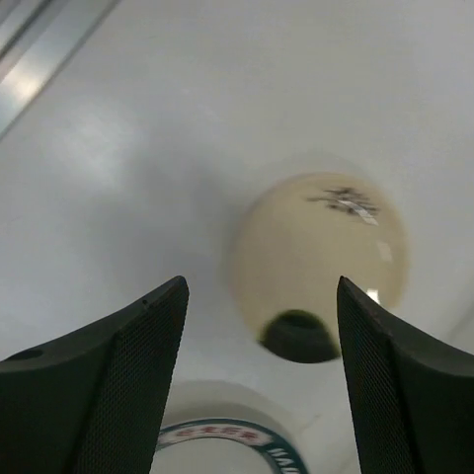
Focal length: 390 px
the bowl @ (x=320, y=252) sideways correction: 4.2 cm right.
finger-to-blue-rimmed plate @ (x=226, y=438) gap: 22.0 cm.
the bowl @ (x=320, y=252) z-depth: 32.0 cm.
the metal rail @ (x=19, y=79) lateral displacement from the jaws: 15.6 cm left.
